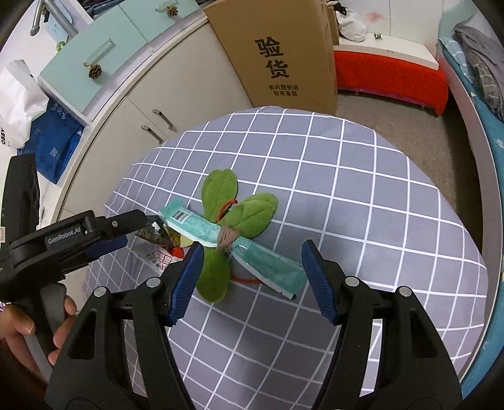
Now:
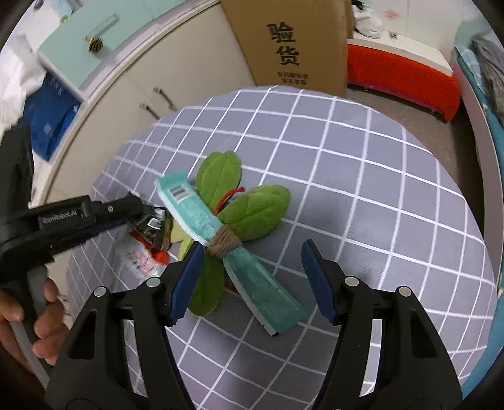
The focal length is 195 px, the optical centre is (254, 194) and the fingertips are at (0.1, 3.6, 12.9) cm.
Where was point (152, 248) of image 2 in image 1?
[168, 247]
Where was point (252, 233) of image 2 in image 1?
[249, 232]
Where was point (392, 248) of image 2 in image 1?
[366, 237]
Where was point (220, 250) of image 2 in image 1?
[225, 246]
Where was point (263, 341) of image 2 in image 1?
[265, 322]
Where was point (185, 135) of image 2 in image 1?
[188, 156]
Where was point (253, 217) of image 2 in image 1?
[249, 220]
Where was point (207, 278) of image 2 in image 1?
[215, 269]
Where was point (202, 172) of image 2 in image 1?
[205, 188]
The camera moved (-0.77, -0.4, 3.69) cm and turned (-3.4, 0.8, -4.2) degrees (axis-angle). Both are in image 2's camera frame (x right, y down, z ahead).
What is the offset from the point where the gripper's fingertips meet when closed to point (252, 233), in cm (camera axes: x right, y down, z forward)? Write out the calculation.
In image 1: (249, 232)
Lens distortion: small
With the camera's turn undone = (249, 232) rotated by (3.4, -0.8, 4.2) degrees = (244, 220)
Parallax in y = 220 - 233 = -13 px
Pixels from centre = 220 - 194 = 26 px
Depth = (focal length * move down - pixels from centre * move ahead) / parallax = (195 * (-0.4) - 26 * 3.69) / (-13) = (-78 - 95.94) / (-13) = -173.94 / (-13) = 13.4 cm
Right of the camera = (x - centre x) * depth / focal length = (252 - 254) * 13.4 / 195 = -0.1 cm
Down from the camera = (y - centre y) * depth / focal length = (233 - 194) * 13.4 / 195 = 2.7 cm
From the fingertips = (right, down, depth) - fingertips = (-0.1, 2.7, 13.4) - (0.1, 3.6, 12.9) = (-0.2, -0.9, 0.5) cm
Between the fingers? maybe
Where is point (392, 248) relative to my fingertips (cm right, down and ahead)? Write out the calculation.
In image 1: (366, 237)
Lens distortion: too large to triangulate
Estimated depth ≈ 11.0 cm
Right of the camera ≈ 9.9 cm
Down from the camera ≈ 3.9 cm
From the fingertips = (right, down, depth) - fingertips = (9.9, 3.9, 11.0) - (0.1, 3.6, 12.9) = (9.8, 0.3, -1.9) cm
Between the fingers? no
